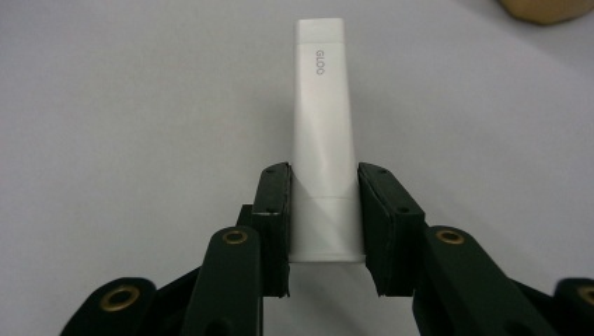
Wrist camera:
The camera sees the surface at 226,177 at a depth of 14.0 cm.
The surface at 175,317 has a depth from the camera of 6.1 cm.
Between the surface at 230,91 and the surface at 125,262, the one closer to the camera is the surface at 125,262.
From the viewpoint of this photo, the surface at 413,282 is 7.4 cm away.
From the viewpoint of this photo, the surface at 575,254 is 13.1 cm away.
